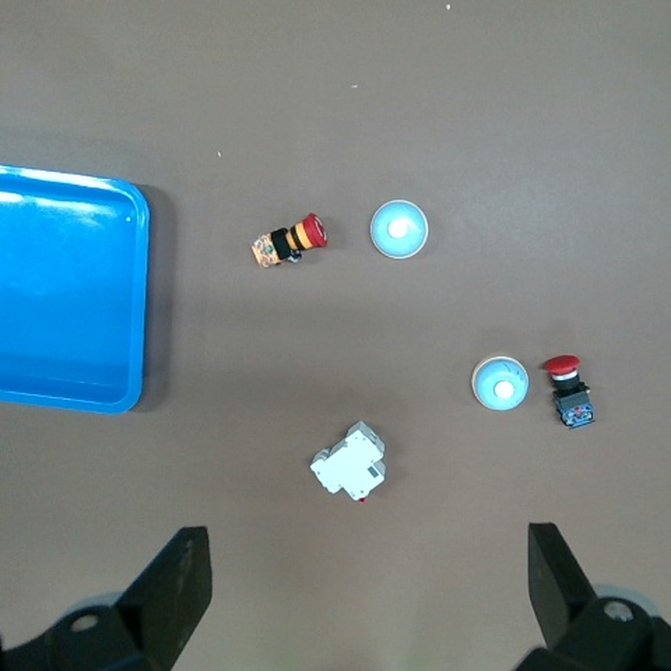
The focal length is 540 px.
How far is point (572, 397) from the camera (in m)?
0.607
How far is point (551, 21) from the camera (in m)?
0.570
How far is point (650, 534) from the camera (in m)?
0.661
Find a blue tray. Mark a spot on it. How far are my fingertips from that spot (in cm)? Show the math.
Where the fingertips would meet: at (368, 534), depth: about 16.4 cm
Blue tray: at (52, 245), depth: about 61.5 cm
Ahead = object depth - fingertip depth = 61.5 - 16.4 = 45.1 cm
Right of the fingertips: about -39.3 cm
Down from the fingertips: about -16.6 cm
Distance = sqrt(ahead^2 + right^2 + down^2) = sqrt(45.1^2 + (-39.3)^2 + (-16.6)^2) = 62.1 cm
